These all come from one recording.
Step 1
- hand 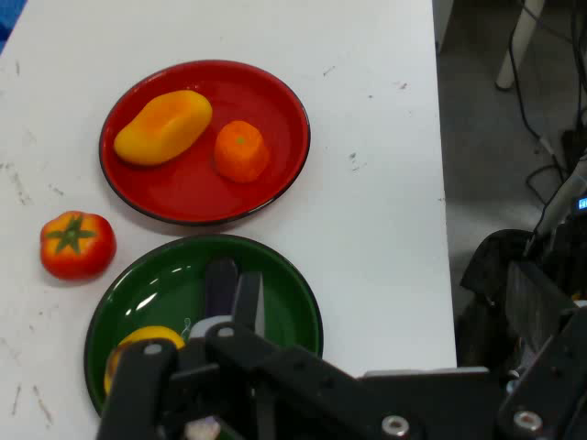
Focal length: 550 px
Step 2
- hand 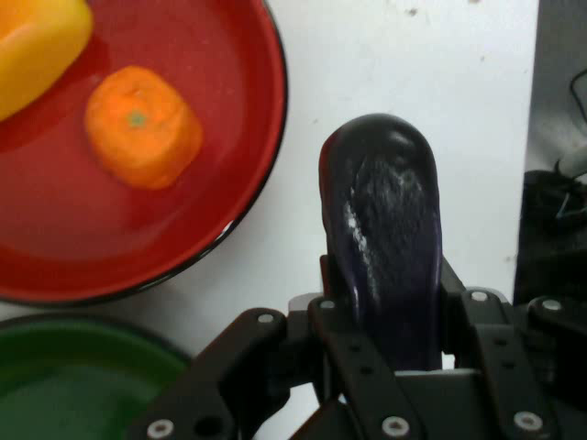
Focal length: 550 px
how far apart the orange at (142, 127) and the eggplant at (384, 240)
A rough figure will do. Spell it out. Sixteen centimetres
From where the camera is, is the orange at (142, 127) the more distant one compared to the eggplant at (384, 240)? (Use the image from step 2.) Yes
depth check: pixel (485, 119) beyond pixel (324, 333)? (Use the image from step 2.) Yes
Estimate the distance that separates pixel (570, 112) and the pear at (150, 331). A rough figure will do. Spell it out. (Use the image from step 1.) One hundred fifty-three centimetres
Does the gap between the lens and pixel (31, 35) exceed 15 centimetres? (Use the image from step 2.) Yes
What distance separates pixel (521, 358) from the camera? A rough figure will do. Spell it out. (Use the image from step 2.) Eleven centimetres
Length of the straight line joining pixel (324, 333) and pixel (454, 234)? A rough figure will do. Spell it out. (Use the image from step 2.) Twenty-two centimetres
